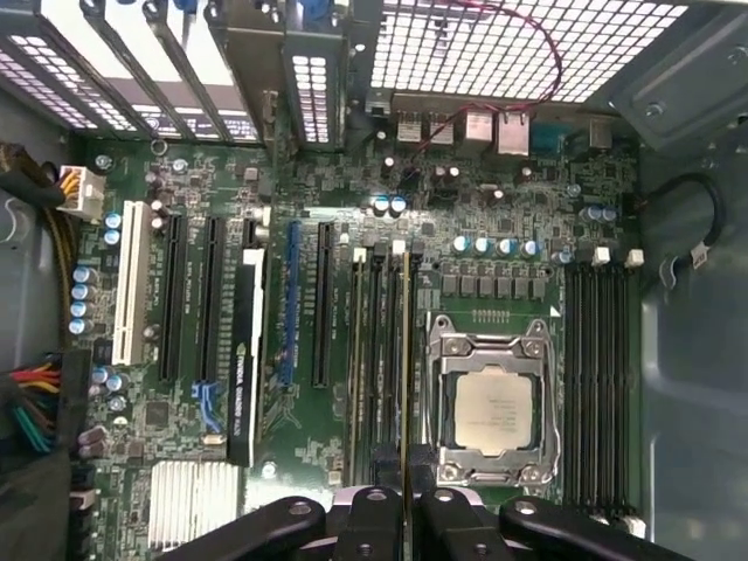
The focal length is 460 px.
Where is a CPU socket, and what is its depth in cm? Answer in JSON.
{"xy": [489, 390], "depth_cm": 25.4}
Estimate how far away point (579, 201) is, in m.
0.28
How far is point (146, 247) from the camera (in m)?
0.25
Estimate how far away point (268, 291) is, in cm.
18.7
